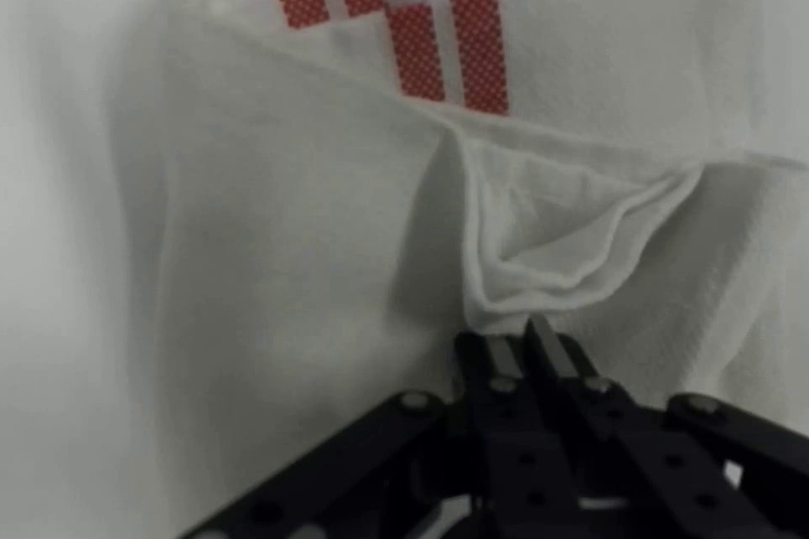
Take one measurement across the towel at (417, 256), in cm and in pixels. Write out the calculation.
Physical size ~ 16.8 cm
Opposite edges: (163, 256), (784, 256)
Size in pixels = 784 - 163 = 621 px
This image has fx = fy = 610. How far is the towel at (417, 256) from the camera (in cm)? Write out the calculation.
Depth = focal length * physical size / size in pixels = 610 * 16.8 / 621 = 16.5 cm
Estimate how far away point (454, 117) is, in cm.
16.0
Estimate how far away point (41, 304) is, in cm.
15.9
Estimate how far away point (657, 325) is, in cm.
17.1
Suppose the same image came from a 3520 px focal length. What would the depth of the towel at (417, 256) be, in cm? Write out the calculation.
Depth = focal length * physical size / size in pixels = 3520 * 16.8 / 621 = 95.2 cm
